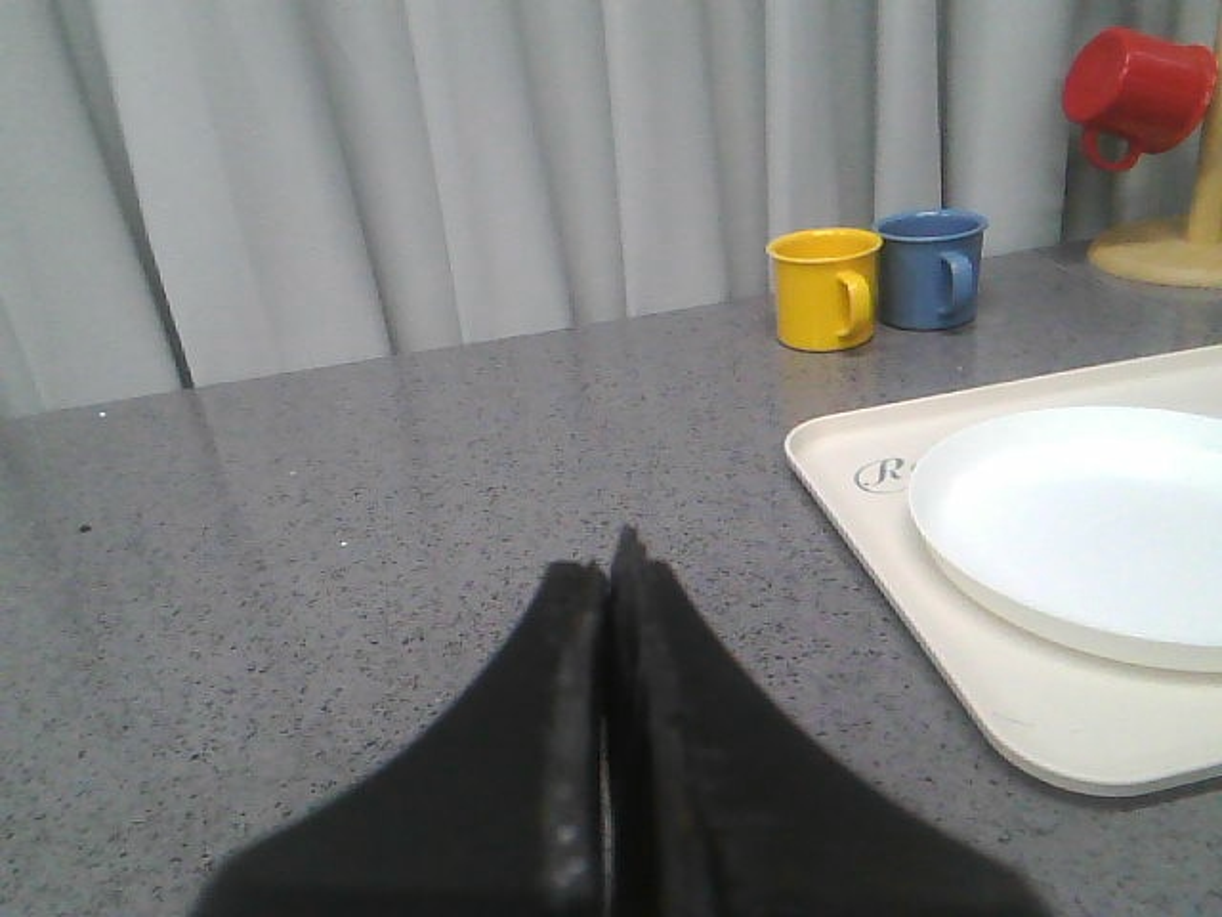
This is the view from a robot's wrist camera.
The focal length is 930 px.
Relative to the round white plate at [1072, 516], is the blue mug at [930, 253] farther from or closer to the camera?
Farther.
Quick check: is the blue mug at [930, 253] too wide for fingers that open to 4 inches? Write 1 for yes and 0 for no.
0
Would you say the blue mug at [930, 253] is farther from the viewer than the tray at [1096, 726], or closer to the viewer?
Farther.
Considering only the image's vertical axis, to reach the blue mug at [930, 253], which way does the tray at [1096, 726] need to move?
Up.
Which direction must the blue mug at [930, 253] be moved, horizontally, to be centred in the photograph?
Left.
